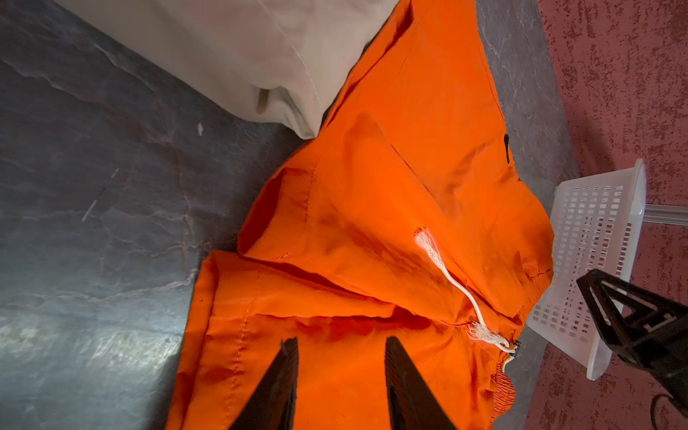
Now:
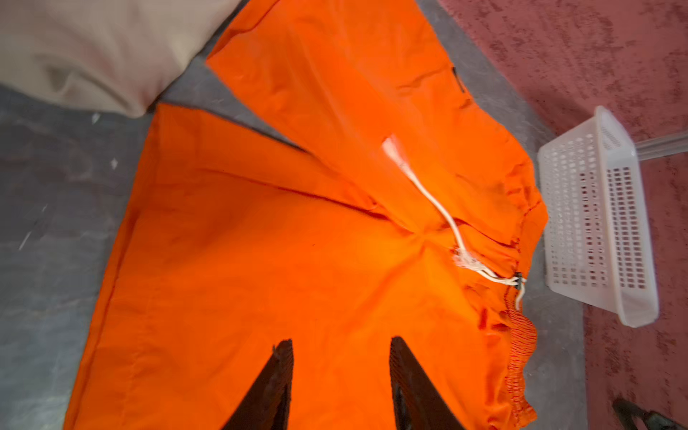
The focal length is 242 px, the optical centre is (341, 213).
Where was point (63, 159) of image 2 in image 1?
[143, 112]
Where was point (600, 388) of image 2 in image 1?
[539, 403]
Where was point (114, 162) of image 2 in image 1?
[200, 127]
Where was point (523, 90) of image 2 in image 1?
[571, 124]
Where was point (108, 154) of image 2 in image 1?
[194, 115]
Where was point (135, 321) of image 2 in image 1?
[198, 319]
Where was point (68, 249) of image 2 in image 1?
[138, 229]
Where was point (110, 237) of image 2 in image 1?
[184, 220]
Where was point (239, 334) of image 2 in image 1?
hidden
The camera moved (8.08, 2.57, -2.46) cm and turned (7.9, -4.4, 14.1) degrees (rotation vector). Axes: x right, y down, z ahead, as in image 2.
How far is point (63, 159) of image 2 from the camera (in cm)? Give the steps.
Same point in image 1: (143, 112)
Lens distortion: small
Corrected for the turn = (143, 112) rotated by (-7.9, 4.4, -14.1) degrees = (165, 197)
Disparity in x = 165 - 63 = 102 px
Pixels from centre = 165 - 341 = -176 px
Depth = (focal length · move right - pixels from centre · move ahead) / disparity = (242 · 8.08 - (-176) · (-2.46)) / 102 = (1955.36 - 432.96) / 102 = 1522.4 / 102 = 14.9 cm
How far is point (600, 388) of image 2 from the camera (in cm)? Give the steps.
Same point in image 1: (539, 403)
Lens distortion: small, but non-square pixels can throw off triangulation
Depth by eye ≈ 54.3 cm
